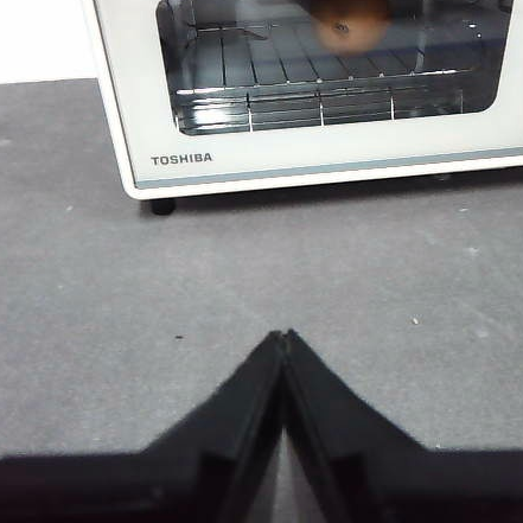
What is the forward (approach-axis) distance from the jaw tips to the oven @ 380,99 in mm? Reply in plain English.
Along where the gripper points, the separation between its tips and the oven @ 380,99 is 275 mm.
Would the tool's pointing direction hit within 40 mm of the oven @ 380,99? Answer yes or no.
no
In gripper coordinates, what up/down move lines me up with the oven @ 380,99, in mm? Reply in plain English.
For the arm to point straight at the oven @ 380,99, its up/down shift in the end effector's frame is 32 mm up.
